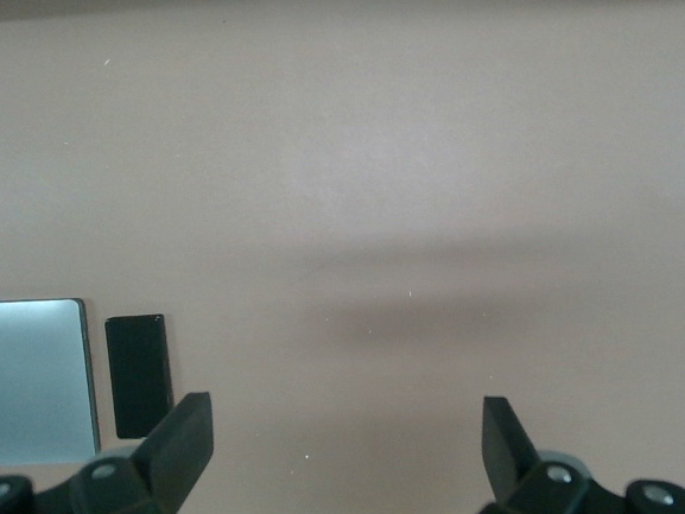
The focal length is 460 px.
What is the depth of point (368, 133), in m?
0.56
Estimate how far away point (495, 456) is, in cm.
13.0
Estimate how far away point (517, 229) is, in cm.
56.1
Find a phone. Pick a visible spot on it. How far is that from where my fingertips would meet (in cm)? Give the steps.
Where the fingertips would meet: at (352, 406), depth: about 16.4 cm
Phone: at (138, 353), depth: about 57.3 cm
Forward = object depth - fingertip depth = 57.3 - 16.4 = 40.9 cm
Right of the fingertips: about -29.6 cm
Down from the fingertips: about 8.3 cm
Distance = sqrt(forward^2 + right^2 + down^2) = sqrt(40.9^2 + (-29.6)^2 + 8.3^2) = 51.2 cm
